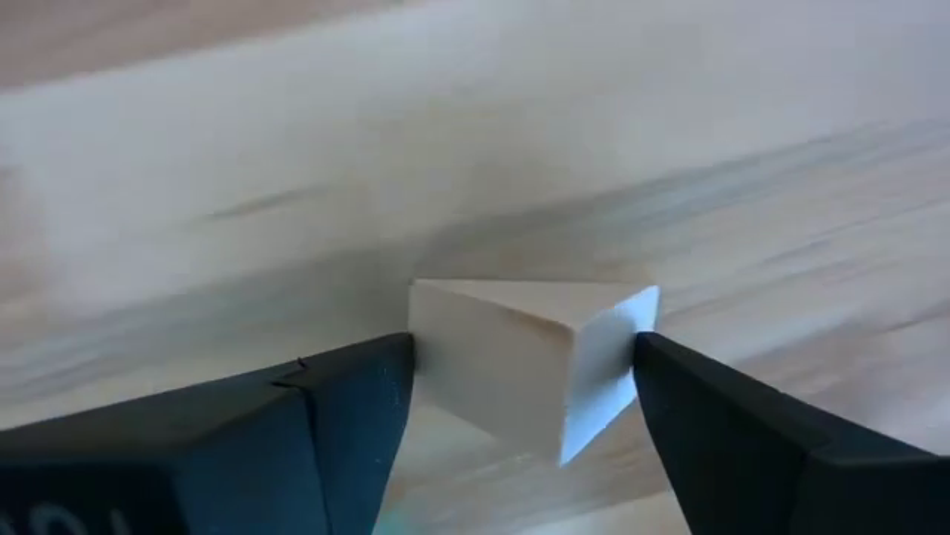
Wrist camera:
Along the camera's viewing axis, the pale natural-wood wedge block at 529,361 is 9.4 cm out.
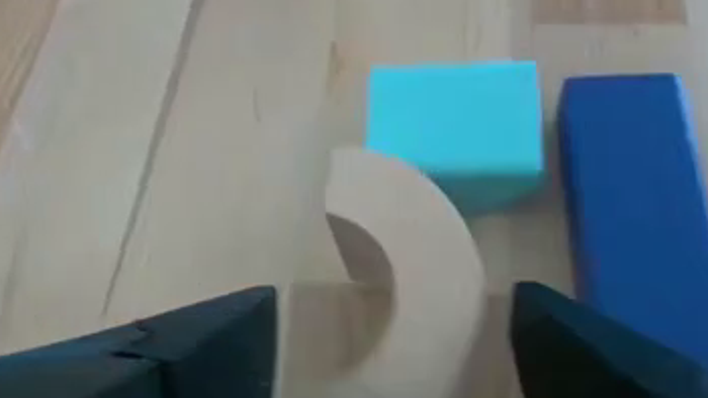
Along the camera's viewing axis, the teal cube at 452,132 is 13.6 cm out.
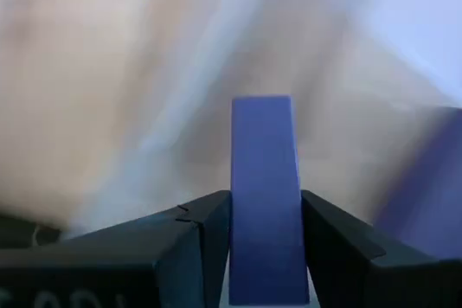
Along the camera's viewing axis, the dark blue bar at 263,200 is 9.5 cm out.
